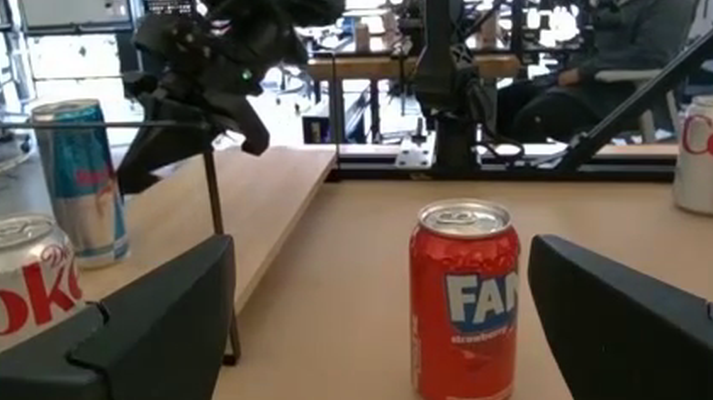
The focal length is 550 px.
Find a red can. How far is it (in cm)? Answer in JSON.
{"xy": [465, 304], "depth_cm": 30.9}
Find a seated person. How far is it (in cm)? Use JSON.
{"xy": [634, 24], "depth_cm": 194.2}
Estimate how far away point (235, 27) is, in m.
0.495
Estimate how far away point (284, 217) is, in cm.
53.7
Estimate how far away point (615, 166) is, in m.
0.711
